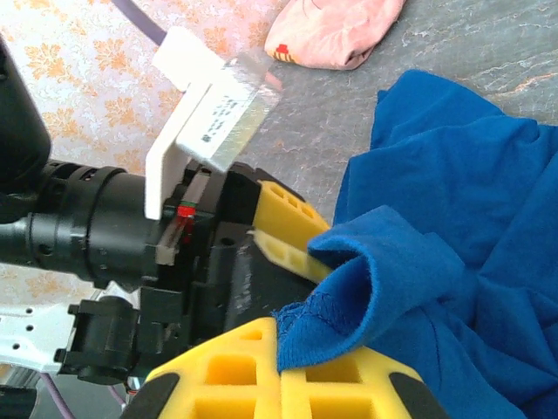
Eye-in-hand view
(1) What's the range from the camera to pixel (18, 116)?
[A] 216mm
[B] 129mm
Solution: [B]
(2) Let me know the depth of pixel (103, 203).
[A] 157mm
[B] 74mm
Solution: [A]
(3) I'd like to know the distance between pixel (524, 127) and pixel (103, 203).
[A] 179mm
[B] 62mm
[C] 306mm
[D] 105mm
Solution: [C]
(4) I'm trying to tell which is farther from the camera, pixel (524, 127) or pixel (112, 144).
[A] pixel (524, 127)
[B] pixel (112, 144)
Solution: [B]
